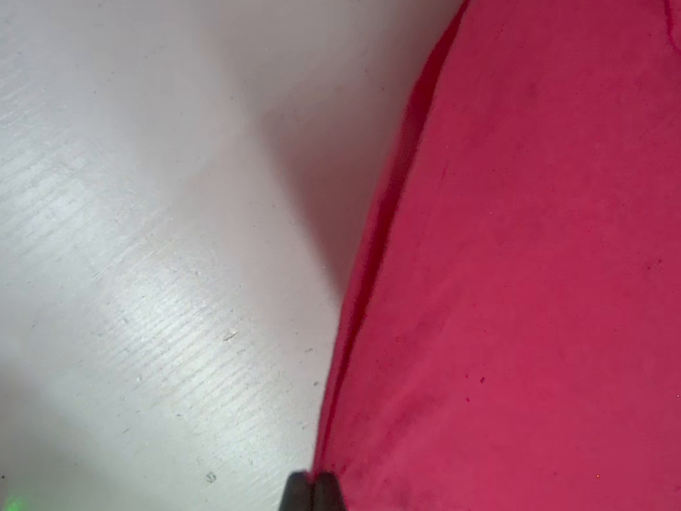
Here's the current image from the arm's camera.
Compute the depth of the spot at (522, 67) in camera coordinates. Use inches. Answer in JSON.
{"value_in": 6.5}

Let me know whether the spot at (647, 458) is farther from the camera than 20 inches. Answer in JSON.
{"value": false}

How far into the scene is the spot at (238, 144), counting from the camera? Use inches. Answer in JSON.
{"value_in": 5.8}

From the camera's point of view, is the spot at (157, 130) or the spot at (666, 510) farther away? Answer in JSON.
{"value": "spot at (666, 510)"}

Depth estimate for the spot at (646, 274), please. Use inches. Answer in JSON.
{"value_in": 8.7}

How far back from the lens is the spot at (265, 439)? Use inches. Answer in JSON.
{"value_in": 7.6}

